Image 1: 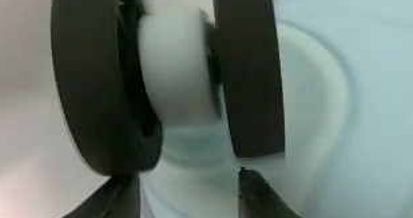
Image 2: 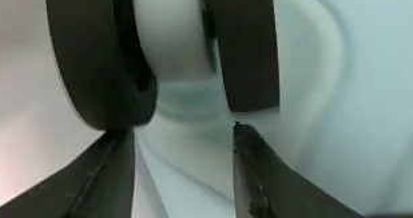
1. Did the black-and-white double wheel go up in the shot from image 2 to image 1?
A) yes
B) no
B
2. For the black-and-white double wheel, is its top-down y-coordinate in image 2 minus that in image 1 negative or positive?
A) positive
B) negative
B
